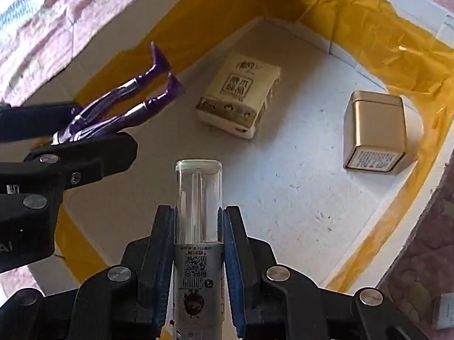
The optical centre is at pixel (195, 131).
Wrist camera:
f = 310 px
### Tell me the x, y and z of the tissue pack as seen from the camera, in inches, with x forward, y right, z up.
(10.5, 1.5, 1.4)

